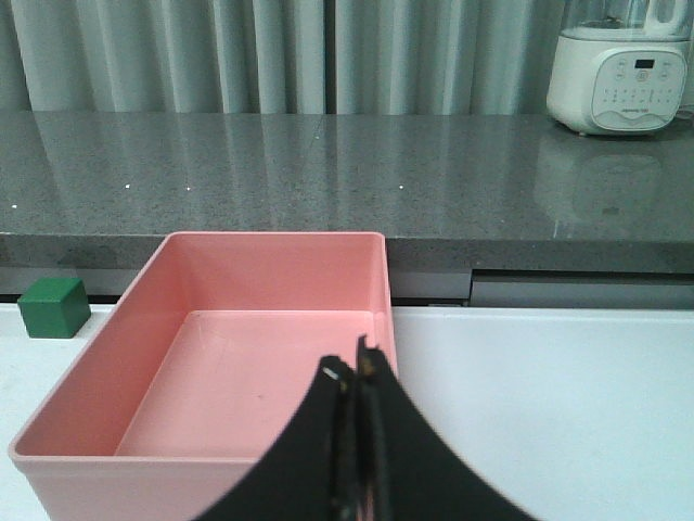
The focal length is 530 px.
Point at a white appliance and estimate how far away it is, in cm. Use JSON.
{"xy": [618, 81], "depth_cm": 89.6}
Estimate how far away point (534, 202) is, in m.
0.70
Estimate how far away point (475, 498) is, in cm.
6.4
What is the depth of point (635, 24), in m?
0.92
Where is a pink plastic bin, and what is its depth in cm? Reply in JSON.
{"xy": [196, 371], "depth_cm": 53.5}
